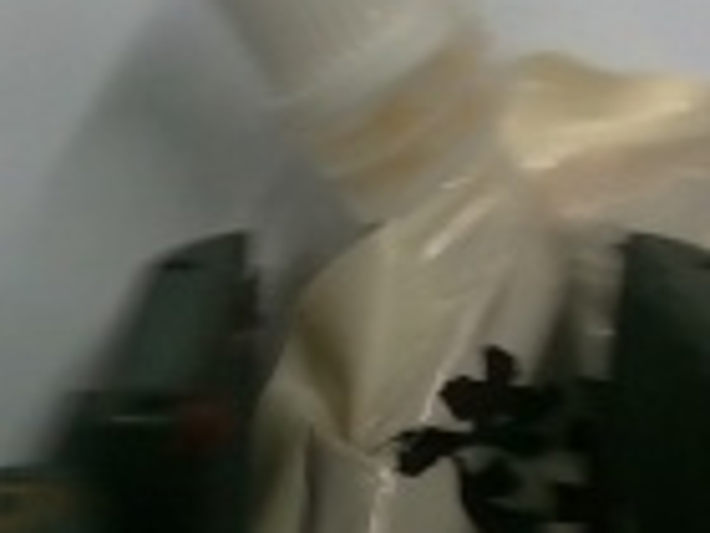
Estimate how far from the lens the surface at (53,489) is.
~6.7 centimeters
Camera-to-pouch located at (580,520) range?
~8.2 centimeters
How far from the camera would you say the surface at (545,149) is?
~9.5 centimeters
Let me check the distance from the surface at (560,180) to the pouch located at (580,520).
~2.9 centimeters
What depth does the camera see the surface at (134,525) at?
~7.1 centimeters
